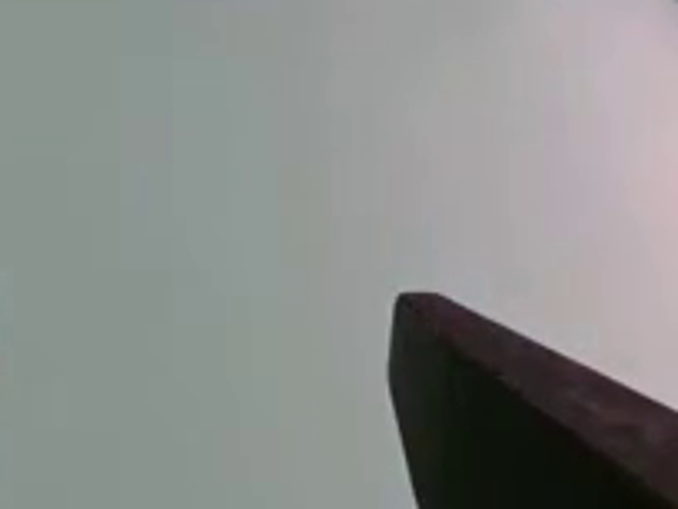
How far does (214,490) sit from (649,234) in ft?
0.593

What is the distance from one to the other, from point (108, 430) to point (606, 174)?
20.2cm

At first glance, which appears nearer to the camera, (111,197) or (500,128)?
(111,197)

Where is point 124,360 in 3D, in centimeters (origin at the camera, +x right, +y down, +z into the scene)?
(-5.5, 2.7, 27.4)

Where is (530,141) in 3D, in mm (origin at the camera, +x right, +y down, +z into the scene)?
(62, -39, 384)

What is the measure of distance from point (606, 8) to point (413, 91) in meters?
0.115

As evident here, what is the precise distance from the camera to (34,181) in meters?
0.299

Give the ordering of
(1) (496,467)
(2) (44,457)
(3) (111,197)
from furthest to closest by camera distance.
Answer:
(3) (111,197), (2) (44,457), (1) (496,467)

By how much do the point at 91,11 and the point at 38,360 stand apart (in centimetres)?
13.9

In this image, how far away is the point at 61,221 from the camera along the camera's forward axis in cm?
29.3

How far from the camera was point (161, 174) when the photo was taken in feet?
1.040

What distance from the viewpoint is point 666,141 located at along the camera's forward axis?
40.9 centimetres

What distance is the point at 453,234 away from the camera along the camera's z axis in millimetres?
344

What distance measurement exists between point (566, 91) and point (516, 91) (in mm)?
21

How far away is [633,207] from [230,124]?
0.136 meters

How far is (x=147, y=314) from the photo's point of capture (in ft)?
0.936

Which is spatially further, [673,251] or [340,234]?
[673,251]

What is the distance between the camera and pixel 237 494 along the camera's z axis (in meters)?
0.263

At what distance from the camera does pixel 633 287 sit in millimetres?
356

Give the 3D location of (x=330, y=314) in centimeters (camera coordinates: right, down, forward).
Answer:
(-0.4, 1.6, 30.7)

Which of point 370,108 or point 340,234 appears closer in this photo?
point 340,234

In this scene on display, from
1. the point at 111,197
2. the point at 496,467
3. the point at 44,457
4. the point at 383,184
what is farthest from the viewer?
the point at 383,184

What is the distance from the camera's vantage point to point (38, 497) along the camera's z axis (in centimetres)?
24.4
